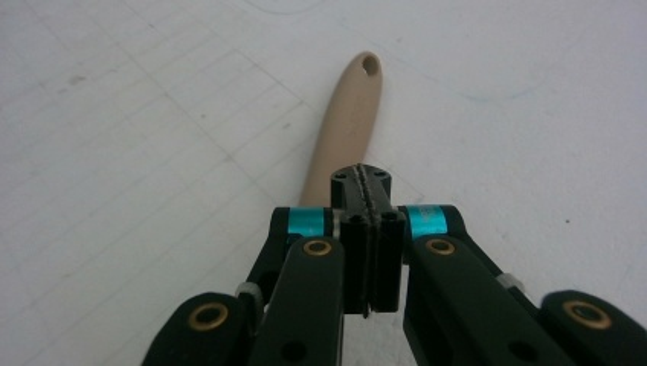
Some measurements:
nearer the camera, pixel column 106, row 331 or pixel column 145, row 133 - pixel column 106, row 331
sensor-to-pixel column 87, row 206 distance - 5.8 in
pixel column 164, row 73 camera distance - 7.4 in
camera-to-pixel column 86, row 22 distance - 8.4 in
line length pixel column 585, row 122 to pixel column 119, row 95 - 9.5 in
pixel column 145, row 133 / pixel column 87, row 206 distance - 1.7 in
distance between pixel column 86, row 22 and pixel column 164, row 73 - 3.2 in
